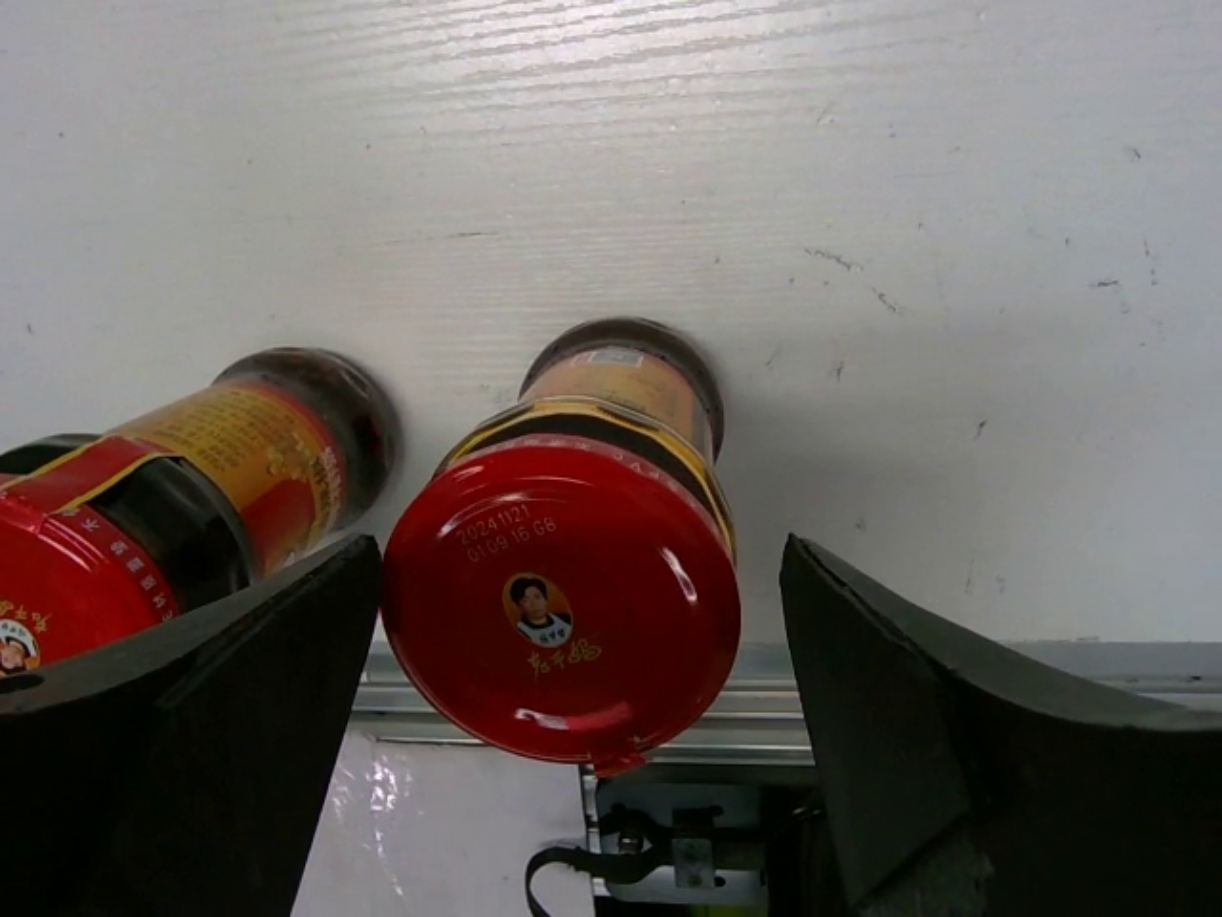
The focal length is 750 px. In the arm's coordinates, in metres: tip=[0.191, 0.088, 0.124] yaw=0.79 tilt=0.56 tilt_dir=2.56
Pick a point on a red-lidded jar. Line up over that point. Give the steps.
Red-lidded jar: pixel (564, 597)
Going straight down, the gripper lands at: (579, 553)
Gap right in the image: about 0.001 m
Gap up in the image: about 0.001 m
Image right, in the arm's axes = (cos(yaw), sin(yaw)) = (cos(0.79), sin(0.79)) = (0.704, 0.710)
Image up, in the arm's axes = (-sin(yaw), cos(yaw)) = (-0.710, 0.704)
Move = gap right * image right + gap up * image up = 0.001 * (0.704, 0.710) + 0.001 * (-0.710, 0.704) = (0.000, 0.001) m
Goal = tip + move = (0.191, 0.088) + (0.000, 0.001) = (0.191, 0.089) m
Length of the move = sqrt(0.000^2 + 0.001^2) = 0.001 m
Lined up to begin with (within 0.02 m)? 0.001 < 0.02, so yes
